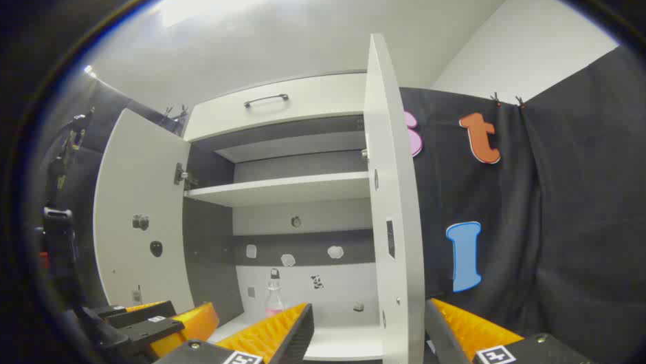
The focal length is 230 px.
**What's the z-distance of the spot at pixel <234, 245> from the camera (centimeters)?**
72.4 centimeters.

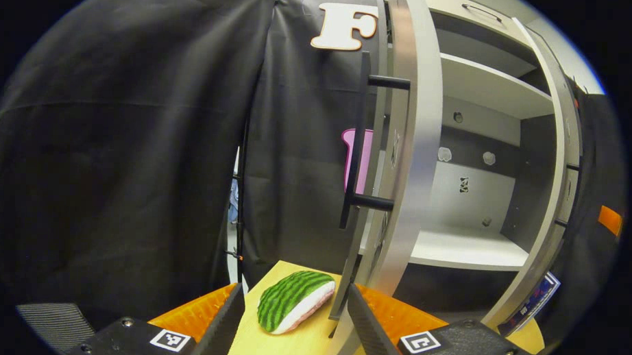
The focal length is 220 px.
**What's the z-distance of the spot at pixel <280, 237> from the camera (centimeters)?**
81.8 centimeters.

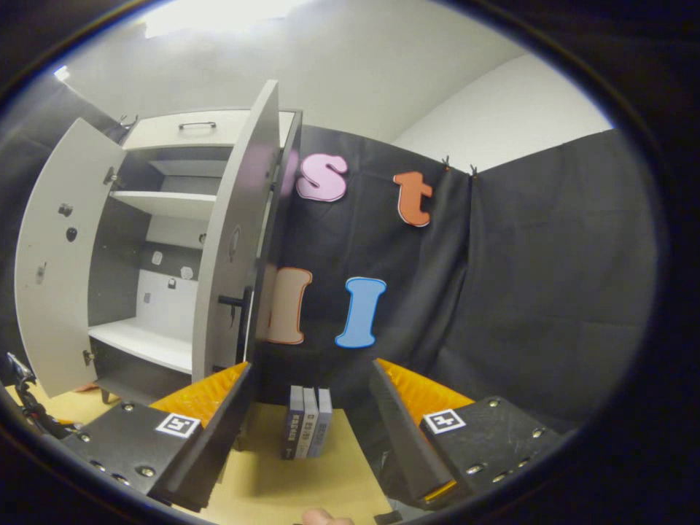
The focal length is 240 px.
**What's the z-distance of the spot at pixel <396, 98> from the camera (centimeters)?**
129.8 centimeters.

